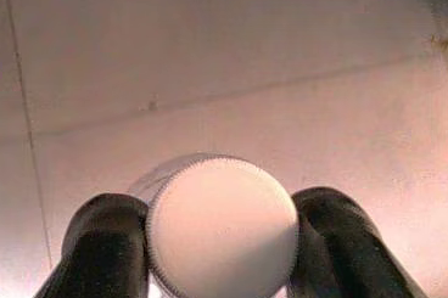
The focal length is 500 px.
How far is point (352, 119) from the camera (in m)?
0.677
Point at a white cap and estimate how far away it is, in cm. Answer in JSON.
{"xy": [222, 218], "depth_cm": 8.9}
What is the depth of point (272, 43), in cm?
69.0
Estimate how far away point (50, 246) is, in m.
0.665
